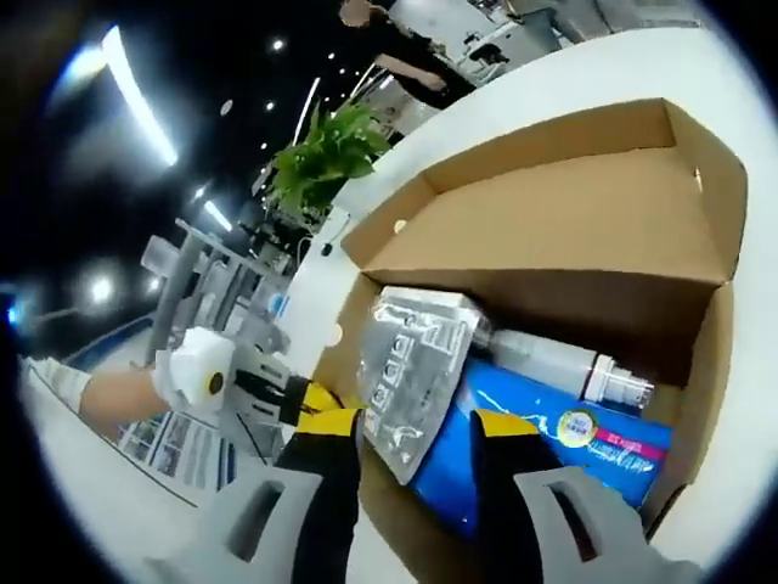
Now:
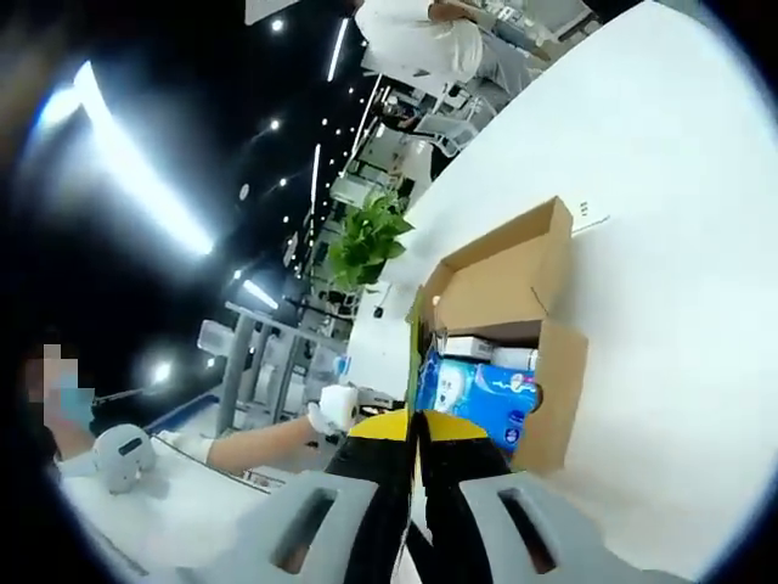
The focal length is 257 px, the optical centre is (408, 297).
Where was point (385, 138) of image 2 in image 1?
[388, 91]
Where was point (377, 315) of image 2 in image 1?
[325, 253]
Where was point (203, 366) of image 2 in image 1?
[147, 287]
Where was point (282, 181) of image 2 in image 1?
[269, 105]
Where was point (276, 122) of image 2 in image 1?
[280, 42]
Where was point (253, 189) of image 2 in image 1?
[236, 106]
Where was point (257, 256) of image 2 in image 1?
[222, 177]
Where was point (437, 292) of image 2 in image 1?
[403, 215]
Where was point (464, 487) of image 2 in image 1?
on the gripper
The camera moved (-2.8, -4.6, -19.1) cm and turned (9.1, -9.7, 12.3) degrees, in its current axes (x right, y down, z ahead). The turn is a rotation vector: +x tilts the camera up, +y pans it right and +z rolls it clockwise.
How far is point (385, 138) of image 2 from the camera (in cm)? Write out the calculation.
In image 1: (388, 91)
Lens distortion: too large to triangulate
Depth by eye ~ 530.3 cm
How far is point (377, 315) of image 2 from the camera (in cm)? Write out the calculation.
In image 1: (325, 253)
Lens distortion: small
Without the rotation = (325, 253) rotated by (-9.1, 9.7, -12.3) degrees = (369, 308)
Parallax in x = 369 - 377 = -8 px, too small to triangulate
Depth by eye ~ 124.2 cm
